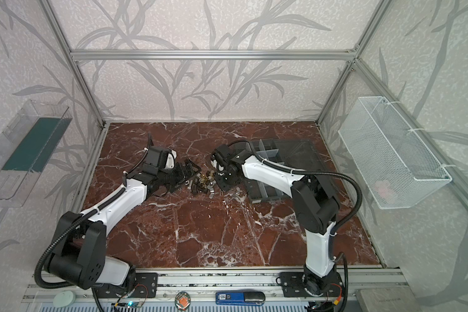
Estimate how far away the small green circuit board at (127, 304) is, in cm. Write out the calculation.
True size ≈ 10.5 cm
Opposite edges: (110, 304), (144, 304)
Size in pixels = 144 - 110 = 34 px
Focal length ≈ 230 px
Distance = focal length * true size / size in pixels = 230 * 10.5 / 34 = 71.0 cm
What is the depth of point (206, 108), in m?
1.226
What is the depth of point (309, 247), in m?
0.615
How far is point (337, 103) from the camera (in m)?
1.139
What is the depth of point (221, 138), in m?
1.175
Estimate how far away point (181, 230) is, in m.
0.875
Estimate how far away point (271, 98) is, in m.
1.181
